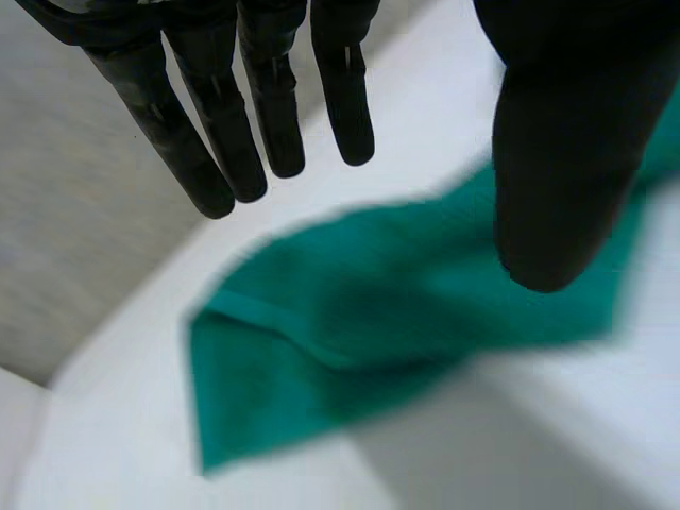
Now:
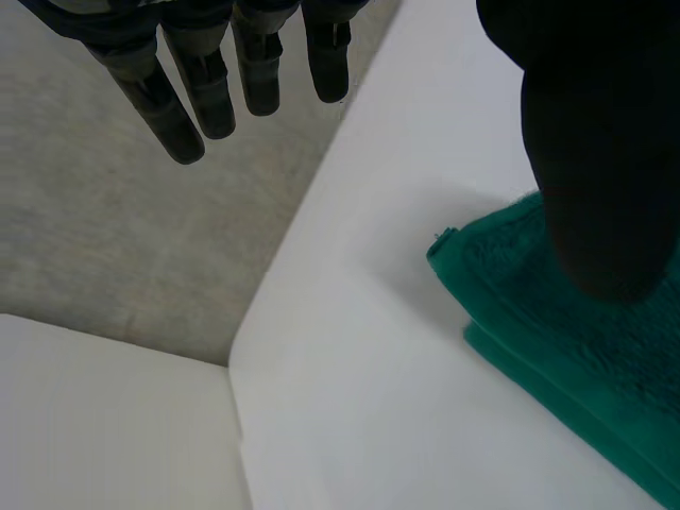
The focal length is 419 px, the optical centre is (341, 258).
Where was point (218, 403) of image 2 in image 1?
[20, 420]
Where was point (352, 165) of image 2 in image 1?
[211, 241]
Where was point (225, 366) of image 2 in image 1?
[44, 387]
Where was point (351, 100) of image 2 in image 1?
hidden
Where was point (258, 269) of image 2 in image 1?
[109, 305]
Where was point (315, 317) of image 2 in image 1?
[135, 356]
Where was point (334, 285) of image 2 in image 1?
[159, 333]
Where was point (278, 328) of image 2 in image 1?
[104, 361]
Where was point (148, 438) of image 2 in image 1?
out of view
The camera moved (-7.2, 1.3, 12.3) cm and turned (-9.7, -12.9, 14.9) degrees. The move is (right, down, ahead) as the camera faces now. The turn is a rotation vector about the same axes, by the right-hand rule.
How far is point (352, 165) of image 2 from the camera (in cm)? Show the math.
In image 1: (211, 241)
Lens distortion: small
Without the rotation = (211, 241) rotated by (9.7, 12.9, -14.9) degrees = (298, 193)
Shift in x = 298 − 352 = -54 px
Pixels from centre = 298 − 341 = -43 px
Depth = (focal length × move right − pixels from centre × move ahead) ÷ shift = (419 × (-7.2) − (-43) × 12.3) ÷ (-54) = (-3016.8 − (-528.9)) ÷ (-54) = -2487.9 ÷ (-54) = 46.1 cm
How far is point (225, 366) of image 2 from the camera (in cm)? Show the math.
In image 1: (44, 387)
Lens distortion: small
Without the rotation = (44, 387) rotated by (9.7, 12.9, -14.9) degrees = (203, 353)
Shift in x = 203 − 225 = -22 px
Pixels from centre = 203 − 341 = -138 px
Depth = (focal length × move right − pixels from centre × move ahead) ÷ shift = (419 × (-7.2) − (-138) × 12.3) ÷ (-22) = (-3016.8 − (-1697.4)) ÷ (-22) = -1319.4 ÷ (-22) = 60.0 cm
